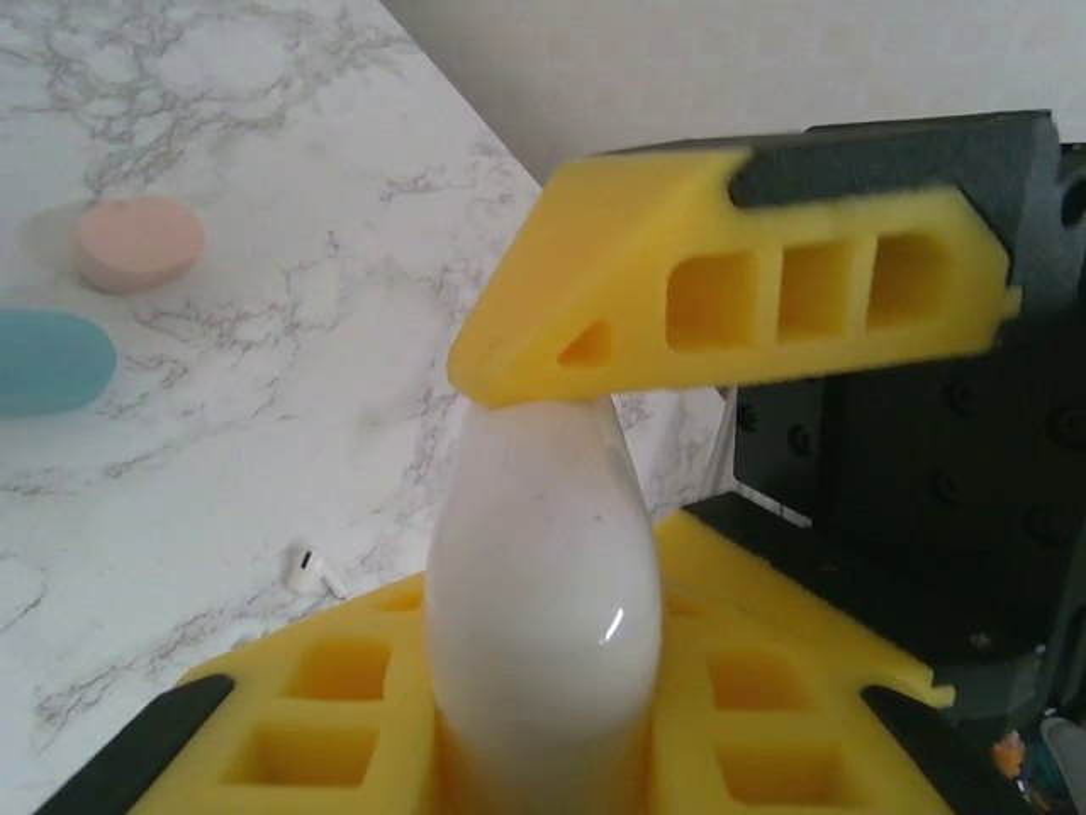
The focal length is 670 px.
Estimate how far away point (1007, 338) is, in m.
0.084
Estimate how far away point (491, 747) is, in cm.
6.0
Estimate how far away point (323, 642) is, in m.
0.073
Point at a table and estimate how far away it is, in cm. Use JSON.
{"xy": [253, 442], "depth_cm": 34.1}
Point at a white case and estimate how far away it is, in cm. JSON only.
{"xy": [543, 629], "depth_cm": 5.8}
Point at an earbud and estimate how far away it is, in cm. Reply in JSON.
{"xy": [306, 566], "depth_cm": 32.4}
